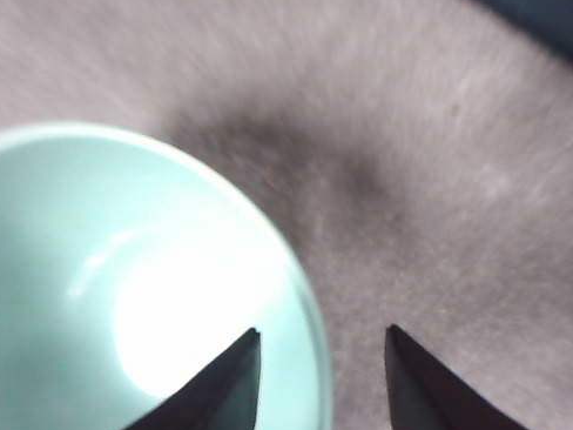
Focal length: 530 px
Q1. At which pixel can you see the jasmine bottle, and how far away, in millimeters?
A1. jasmine bottle not visible

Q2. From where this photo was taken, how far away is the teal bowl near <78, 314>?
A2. roughly 170 mm

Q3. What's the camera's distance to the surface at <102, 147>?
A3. roughly 127 mm

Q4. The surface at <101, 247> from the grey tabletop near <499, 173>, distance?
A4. roughly 122 mm

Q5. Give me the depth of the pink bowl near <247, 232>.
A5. not in this picture

